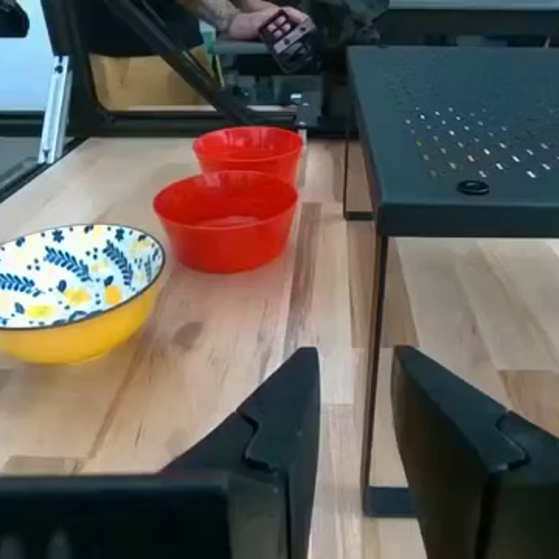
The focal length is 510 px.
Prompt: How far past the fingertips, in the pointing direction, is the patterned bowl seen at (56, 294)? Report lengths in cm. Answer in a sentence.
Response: The axial distance from the jaws to the patterned bowl seen at (56, 294) is 22.5 centimeters.

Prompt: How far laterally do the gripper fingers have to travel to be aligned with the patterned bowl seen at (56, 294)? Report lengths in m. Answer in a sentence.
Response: In the left-right direction, the patterned bowl seen at (56, 294) is displaced from the claw by 0.185 meters left.

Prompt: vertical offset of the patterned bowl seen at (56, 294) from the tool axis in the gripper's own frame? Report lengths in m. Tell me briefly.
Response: Move the gripper 0.074 meters down.

